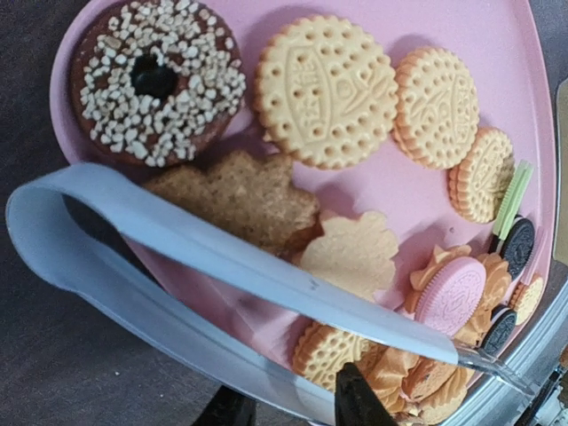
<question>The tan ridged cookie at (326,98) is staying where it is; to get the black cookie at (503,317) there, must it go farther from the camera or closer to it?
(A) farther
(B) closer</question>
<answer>B</answer>
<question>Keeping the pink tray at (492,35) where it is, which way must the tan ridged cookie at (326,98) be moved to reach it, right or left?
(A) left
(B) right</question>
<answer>B</answer>
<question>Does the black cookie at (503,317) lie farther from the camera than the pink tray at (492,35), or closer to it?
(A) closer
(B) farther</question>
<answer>B</answer>
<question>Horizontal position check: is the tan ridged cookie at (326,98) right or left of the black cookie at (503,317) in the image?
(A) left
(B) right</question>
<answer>A</answer>
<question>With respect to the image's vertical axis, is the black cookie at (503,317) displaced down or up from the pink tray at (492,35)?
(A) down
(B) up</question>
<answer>A</answer>
